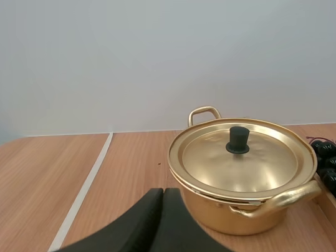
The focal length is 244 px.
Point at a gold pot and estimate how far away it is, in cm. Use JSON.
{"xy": [236, 217], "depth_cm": 24.4}
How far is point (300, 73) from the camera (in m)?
0.45
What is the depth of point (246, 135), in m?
0.27
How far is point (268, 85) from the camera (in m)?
0.46
